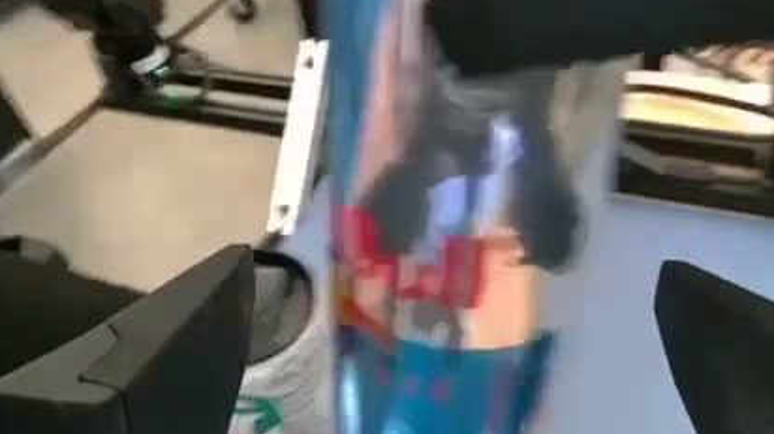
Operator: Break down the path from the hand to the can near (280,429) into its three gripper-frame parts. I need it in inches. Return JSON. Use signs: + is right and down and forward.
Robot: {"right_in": -2.4, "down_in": 4.5, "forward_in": 3.5}
